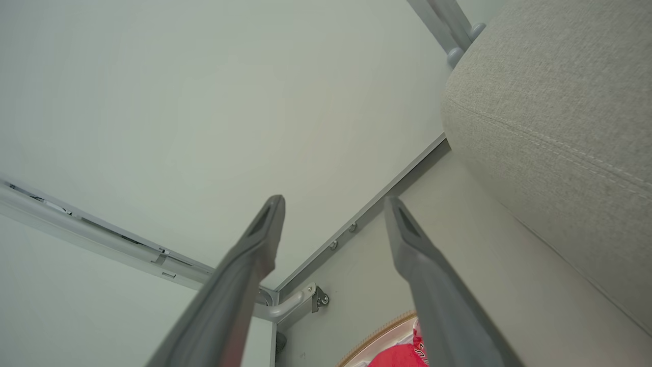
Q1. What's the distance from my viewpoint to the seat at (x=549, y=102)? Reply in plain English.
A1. The depth is 212mm.

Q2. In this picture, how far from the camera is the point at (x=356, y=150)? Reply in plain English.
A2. The point at (x=356, y=150) sits about 701mm away.

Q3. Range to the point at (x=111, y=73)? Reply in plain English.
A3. The point at (x=111, y=73) sits about 526mm away.

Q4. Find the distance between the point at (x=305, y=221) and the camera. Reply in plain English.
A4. Around 811mm.

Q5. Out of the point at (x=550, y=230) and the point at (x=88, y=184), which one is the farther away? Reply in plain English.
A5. I'd go with the point at (x=88, y=184).

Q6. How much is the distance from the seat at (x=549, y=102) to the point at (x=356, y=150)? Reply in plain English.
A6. 502mm or so.

